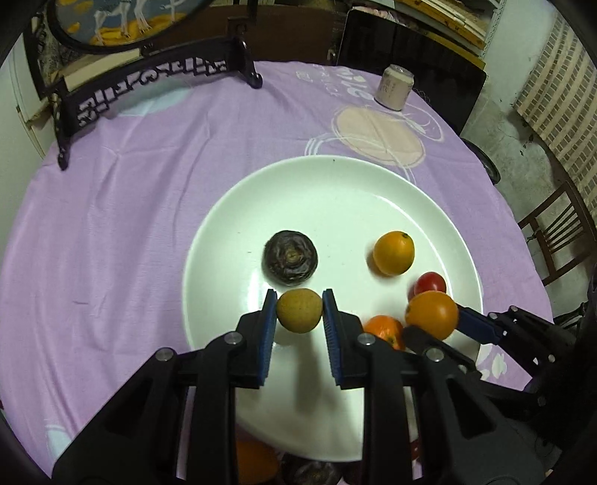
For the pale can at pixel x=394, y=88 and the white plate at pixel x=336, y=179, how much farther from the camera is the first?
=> 13.0cm
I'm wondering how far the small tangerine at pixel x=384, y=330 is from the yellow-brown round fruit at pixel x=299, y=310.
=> 6.9cm
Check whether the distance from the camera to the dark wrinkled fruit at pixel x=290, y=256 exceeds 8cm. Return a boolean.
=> true
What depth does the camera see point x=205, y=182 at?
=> 21.5cm
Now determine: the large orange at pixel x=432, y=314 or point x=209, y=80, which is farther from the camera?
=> point x=209, y=80
